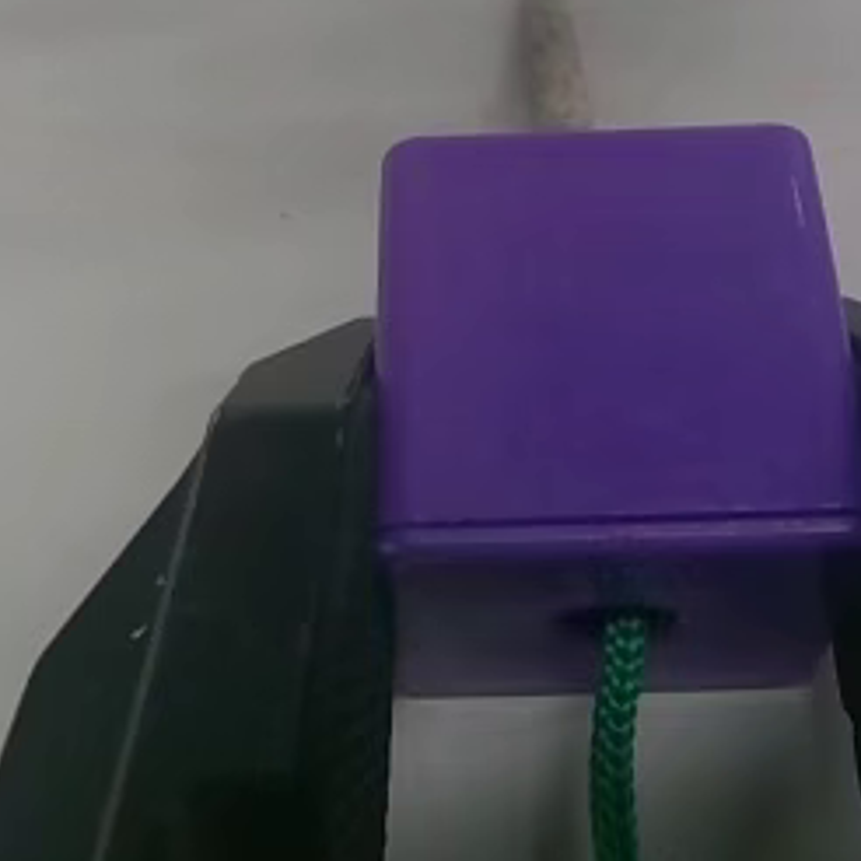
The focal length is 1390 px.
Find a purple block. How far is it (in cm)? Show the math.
Position in the image: (610, 344)
Edges: (379, 419), (851, 403)
Size in the image = sqrt((851 - 379)^2 + (419 - 403)^2) = 472 px
Actual size ≈ 2.7 cm
Distance = focal length * actual size / size in the image = 1390 * 2.7 / 472 = 8.0 cm
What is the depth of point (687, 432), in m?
0.079
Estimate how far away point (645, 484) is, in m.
0.077
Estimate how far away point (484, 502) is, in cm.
7.7
